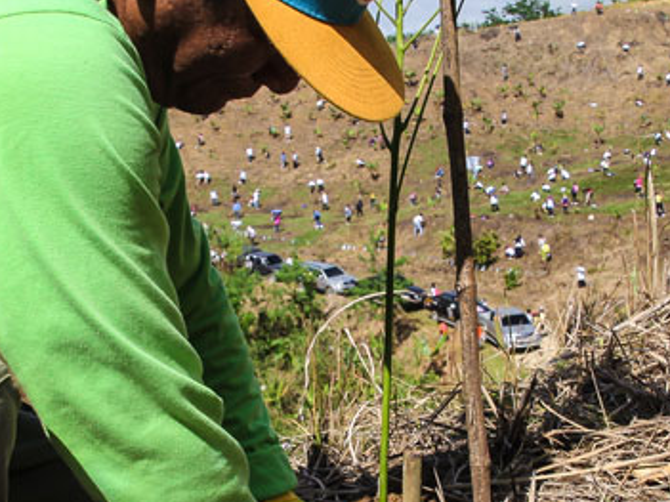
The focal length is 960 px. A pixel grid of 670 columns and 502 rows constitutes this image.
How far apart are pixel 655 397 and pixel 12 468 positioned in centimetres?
145

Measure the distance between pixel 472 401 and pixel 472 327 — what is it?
0.13 meters

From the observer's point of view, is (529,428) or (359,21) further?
(529,428)

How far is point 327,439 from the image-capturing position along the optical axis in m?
2.38

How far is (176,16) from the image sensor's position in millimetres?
1391

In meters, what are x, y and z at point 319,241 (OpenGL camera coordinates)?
(-0.17, 0.09, -10.79)

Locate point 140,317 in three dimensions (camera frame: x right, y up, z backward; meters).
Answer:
(-0.24, -0.08, -1.19)

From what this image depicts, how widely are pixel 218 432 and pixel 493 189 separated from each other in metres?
9.98

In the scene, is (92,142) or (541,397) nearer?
(92,142)

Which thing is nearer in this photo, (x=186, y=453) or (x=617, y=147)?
(x=186, y=453)

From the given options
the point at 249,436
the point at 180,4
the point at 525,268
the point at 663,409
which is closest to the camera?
the point at 180,4

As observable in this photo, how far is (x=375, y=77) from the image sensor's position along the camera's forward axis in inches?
57.2

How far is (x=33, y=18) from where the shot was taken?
1212mm

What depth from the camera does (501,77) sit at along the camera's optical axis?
14.7m

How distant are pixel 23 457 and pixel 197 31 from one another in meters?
0.85

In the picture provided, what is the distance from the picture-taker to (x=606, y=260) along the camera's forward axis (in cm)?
883

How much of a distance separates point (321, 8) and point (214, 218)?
10.4m

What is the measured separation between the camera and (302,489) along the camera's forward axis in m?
2.16

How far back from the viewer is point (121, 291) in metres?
1.18

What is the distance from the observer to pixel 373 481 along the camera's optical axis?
7.06 ft

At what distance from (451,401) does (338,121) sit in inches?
478

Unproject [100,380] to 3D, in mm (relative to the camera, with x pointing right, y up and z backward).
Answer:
(-289, -161, -1169)

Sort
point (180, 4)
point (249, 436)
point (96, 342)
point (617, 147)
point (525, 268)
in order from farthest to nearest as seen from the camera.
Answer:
point (617, 147) → point (525, 268) → point (249, 436) → point (180, 4) → point (96, 342)
